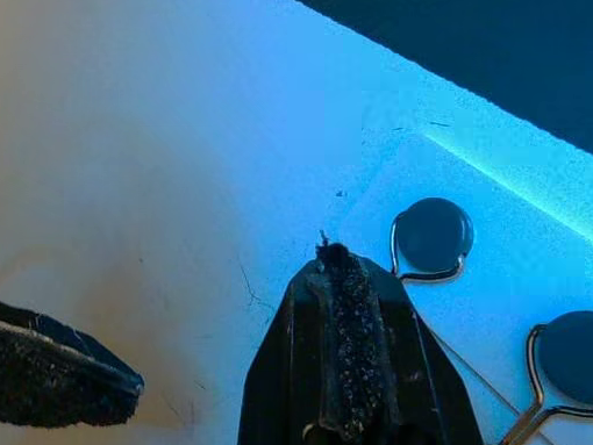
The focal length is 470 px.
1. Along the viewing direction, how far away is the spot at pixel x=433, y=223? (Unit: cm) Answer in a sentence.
Along the camera's viewing axis, the spot at pixel x=433, y=223 is 12.3 centimeters out.
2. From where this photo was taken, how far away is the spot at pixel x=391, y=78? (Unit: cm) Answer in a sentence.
The spot at pixel x=391, y=78 lies at roughly 14.8 centimeters from the camera.
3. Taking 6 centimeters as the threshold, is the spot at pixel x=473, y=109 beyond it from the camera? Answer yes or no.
yes
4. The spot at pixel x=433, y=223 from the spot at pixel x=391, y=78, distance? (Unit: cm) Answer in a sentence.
The 3D distance between the spot at pixel x=433, y=223 and the spot at pixel x=391, y=78 comes to 5.2 centimeters.
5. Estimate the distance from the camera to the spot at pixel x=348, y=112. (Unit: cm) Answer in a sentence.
The z-distance from the camera to the spot at pixel x=348, y=112 is 15.1 centimeters.
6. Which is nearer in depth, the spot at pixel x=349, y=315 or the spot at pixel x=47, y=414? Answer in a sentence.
Of the spot at pixel x=349, y=315 and the spot at pixel x=47, y=414, the shallower in depth is the spot at pixel x=349, y=315.
